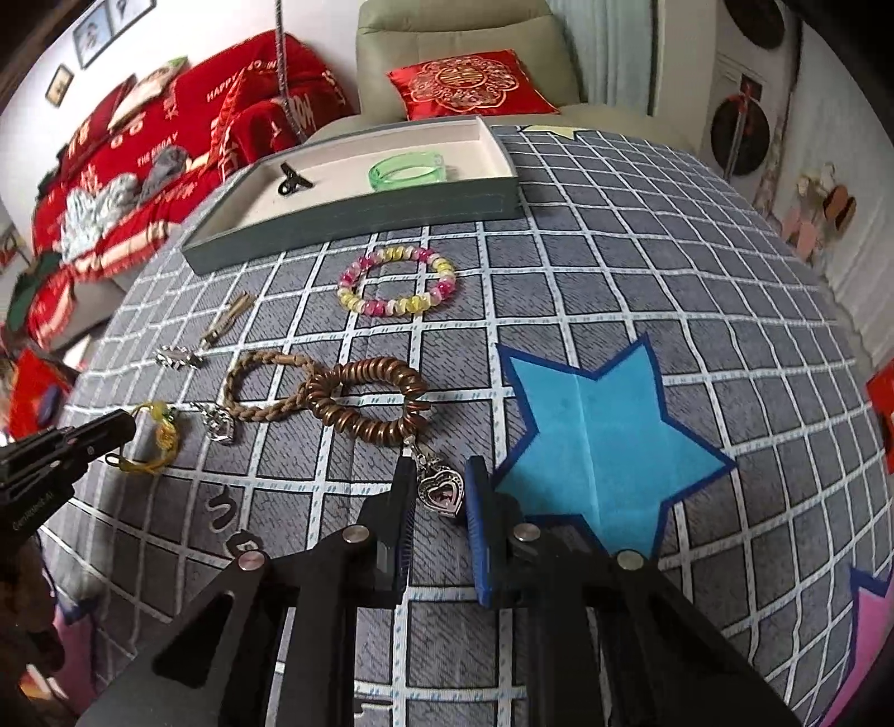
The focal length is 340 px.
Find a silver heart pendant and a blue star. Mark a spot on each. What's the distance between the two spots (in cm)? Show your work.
Silver heart pendant: pixel (442, 488), depth ≈ 13.0 cm
Blue star: pixel (600, 453), depth ≈ 13.3 cm
Gap in the image plane ≈ 6.9 cm
Depth gap = 13.3 - 13.0 = 0.3 cm
Straight-line distance = √(gap in the image plane² + depth gap²) = √(6.9² + 0.3²) = 6.9 cm
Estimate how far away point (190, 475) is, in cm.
14.8
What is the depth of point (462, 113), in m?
0.668
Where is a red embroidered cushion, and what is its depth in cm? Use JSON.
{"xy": [470, 86], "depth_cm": 66.1}
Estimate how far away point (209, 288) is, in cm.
24.0
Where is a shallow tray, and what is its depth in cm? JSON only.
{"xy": [252, 208], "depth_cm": 31.1}
